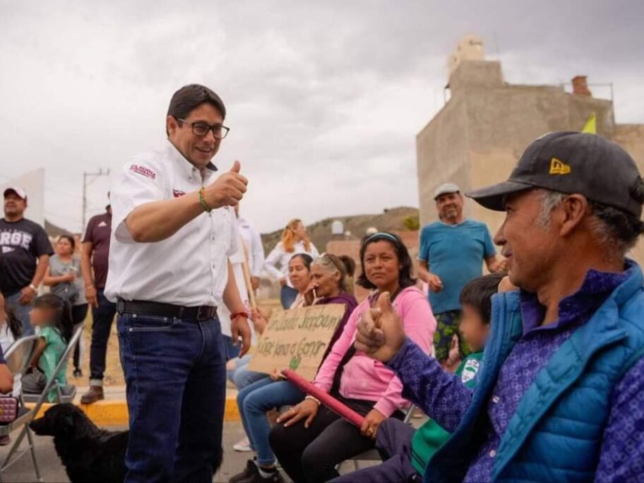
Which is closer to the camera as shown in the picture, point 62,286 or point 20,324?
point 20,324

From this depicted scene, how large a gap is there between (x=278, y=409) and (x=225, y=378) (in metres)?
1.39

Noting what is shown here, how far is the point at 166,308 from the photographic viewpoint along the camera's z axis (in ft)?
8.38

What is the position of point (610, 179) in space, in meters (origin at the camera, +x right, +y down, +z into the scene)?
(0.69, -0.15, 1.46)

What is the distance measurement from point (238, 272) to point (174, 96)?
3.11m

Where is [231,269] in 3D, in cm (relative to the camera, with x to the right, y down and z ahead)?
(-50, 15, 335)

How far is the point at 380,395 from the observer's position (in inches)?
126

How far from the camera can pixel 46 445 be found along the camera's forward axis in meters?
5.28

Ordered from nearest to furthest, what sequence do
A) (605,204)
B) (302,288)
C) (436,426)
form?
(605,204), (436,426), (302,288)

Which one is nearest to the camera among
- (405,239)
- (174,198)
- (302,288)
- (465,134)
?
(174,198)

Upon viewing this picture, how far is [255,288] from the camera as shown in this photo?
7.98 m

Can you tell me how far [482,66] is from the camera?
58.1 feet

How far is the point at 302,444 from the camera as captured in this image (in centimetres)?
317

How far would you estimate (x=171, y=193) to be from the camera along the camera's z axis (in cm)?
265

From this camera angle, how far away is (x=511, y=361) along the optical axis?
5.29ft

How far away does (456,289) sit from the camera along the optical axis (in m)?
5.60

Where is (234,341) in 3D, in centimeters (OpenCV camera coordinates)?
(-48, 54, 331)

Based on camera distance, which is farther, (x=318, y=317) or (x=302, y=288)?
(x=302, y=288)

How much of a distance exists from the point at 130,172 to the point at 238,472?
9.08ft

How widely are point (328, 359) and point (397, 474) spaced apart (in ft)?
4.19

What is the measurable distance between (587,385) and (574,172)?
0.50m

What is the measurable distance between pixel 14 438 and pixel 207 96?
454cm

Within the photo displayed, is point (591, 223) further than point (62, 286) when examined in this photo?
No
